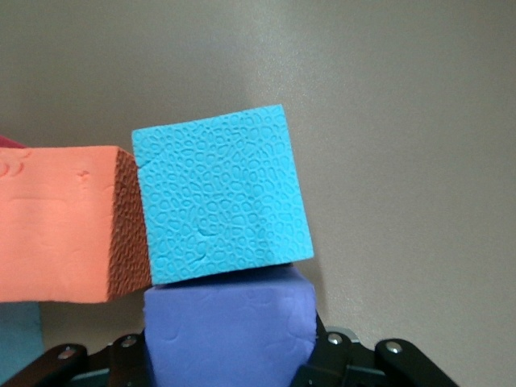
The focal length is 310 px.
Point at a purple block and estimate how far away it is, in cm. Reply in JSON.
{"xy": [237, 328], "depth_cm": 10.2}
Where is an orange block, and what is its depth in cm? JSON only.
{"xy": [74, 239], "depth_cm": 11.4}
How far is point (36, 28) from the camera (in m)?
0.19
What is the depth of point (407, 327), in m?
0.17
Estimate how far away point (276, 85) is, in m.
0.19
